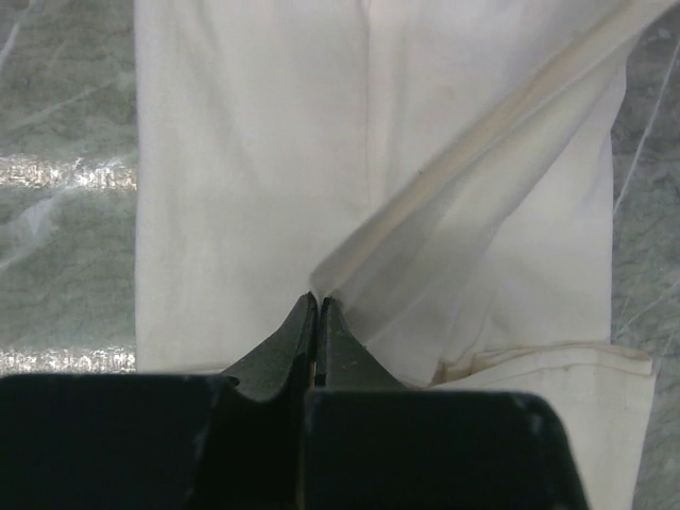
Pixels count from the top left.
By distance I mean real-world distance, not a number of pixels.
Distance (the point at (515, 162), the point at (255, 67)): 0.135 m
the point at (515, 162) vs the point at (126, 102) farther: The point at (515, 162)
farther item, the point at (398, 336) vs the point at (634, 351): The point at (634, 351)
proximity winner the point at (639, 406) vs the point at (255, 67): The point at (255, 67)
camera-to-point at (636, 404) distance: 0.234 m
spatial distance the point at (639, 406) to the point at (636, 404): 0.002 m
